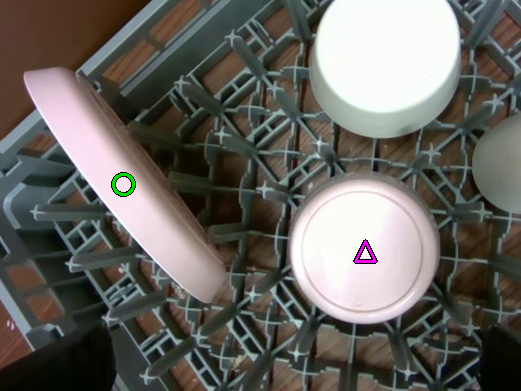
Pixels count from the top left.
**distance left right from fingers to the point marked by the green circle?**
left: 8.3 cm

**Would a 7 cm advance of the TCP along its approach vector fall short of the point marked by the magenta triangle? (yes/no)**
yes

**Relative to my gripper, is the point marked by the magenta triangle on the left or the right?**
right

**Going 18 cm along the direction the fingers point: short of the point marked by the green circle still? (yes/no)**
no

